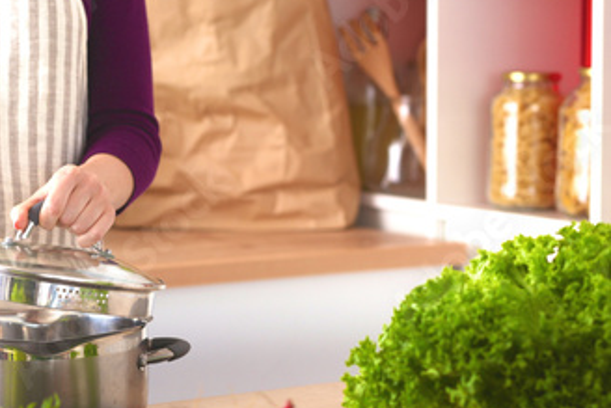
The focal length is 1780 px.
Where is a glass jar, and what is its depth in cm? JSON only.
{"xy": [574, 149], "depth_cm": 284.1}
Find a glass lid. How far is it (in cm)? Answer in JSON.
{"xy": [54, 265], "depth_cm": 175.7}
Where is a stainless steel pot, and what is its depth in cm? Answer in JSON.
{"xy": [45, 371], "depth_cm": 172.7}
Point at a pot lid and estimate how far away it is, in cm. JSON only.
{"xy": [53, 276], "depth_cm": 170.9}
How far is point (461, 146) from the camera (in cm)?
322.4
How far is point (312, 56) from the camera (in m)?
3.403
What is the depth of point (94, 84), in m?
2.398
